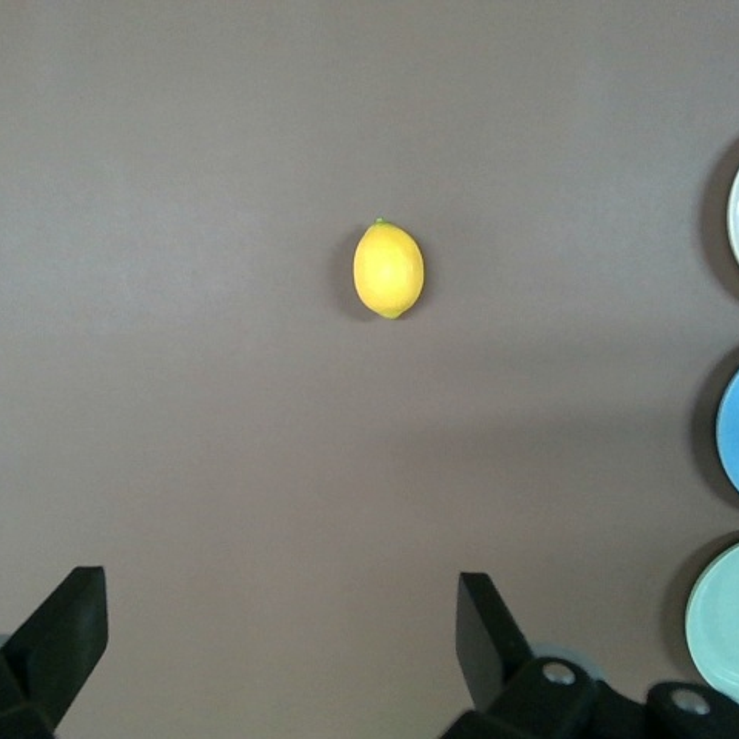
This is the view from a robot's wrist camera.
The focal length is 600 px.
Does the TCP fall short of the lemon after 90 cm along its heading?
no

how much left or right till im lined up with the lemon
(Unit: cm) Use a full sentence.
The horizontal offset in the image from the tool tip to the lemon is 7 cm to the right.

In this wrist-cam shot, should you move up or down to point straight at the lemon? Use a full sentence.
To point straight at the lemon, the robot's hand shifts in its camera picture up.

